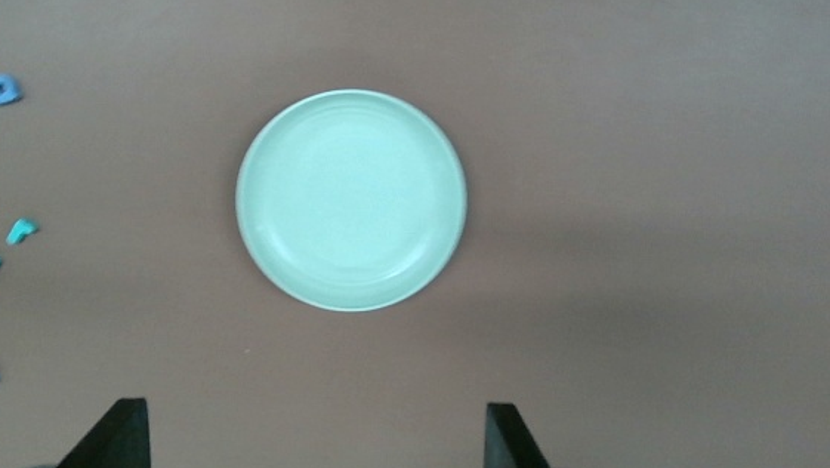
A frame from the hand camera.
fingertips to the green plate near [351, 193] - 0.364 m.
